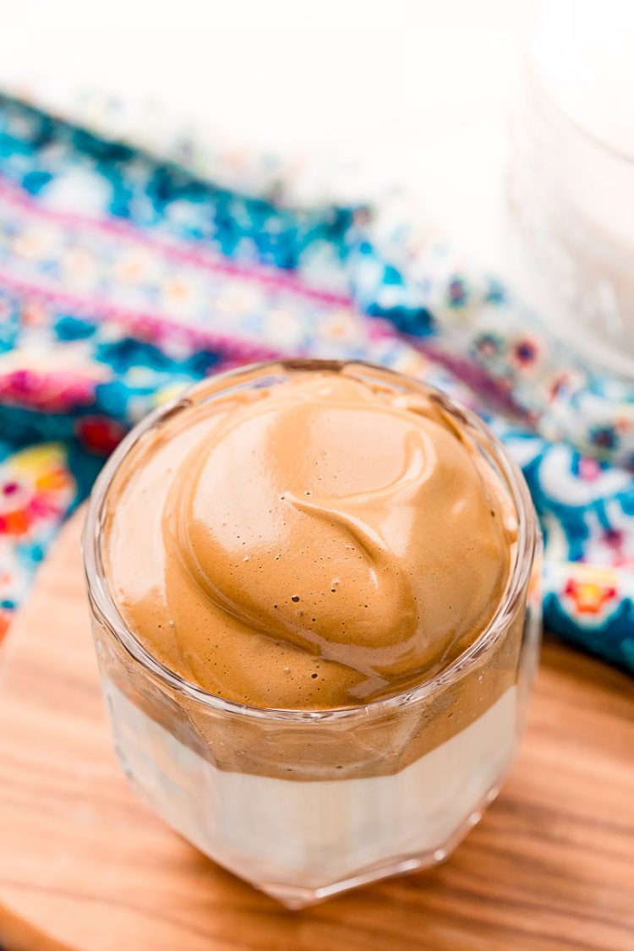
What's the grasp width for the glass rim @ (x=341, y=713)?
about 8.5 cm

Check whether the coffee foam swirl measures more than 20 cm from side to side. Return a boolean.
false

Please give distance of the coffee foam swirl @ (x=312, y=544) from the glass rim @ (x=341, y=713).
about 3.2 cm

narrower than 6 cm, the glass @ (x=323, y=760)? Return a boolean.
false

